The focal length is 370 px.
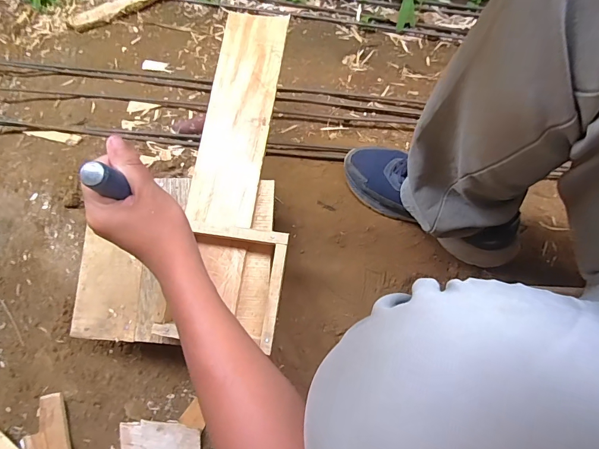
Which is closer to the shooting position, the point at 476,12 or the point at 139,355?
the point at 139,355

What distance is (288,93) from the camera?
0.747 meters

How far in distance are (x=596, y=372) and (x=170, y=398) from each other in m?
0.588

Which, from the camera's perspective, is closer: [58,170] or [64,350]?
[64,350]

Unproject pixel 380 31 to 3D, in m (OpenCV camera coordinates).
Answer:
(0.172, -0.415, 0.790)

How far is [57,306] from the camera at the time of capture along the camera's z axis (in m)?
0.576

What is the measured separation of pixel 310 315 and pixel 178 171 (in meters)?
0.341

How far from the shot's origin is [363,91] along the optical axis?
0.748m

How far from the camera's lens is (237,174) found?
52.8 centimetres

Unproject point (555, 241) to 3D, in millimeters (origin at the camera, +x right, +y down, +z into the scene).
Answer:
(416, 27, 613)

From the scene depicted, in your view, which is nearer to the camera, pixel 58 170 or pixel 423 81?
pixel 58 170

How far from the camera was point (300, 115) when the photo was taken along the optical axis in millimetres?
730

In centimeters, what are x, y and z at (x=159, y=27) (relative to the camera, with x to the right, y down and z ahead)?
(-31.9, -44.9, 82.4)

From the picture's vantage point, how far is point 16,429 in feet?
1.921

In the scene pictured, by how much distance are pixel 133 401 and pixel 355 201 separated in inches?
19.28

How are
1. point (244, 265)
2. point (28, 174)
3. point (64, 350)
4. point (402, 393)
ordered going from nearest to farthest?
point (402, 393) < point (244, 265) < point (64, 350) < point (28, 174)

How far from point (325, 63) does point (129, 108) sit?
1.343ft

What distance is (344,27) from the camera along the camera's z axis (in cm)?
80.1

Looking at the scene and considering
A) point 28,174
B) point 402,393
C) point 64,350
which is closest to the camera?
point 402,393

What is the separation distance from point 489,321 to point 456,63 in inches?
9.87

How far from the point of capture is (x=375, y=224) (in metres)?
0.633

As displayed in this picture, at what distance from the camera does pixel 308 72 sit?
75.5 centimetres

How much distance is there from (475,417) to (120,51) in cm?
93.3
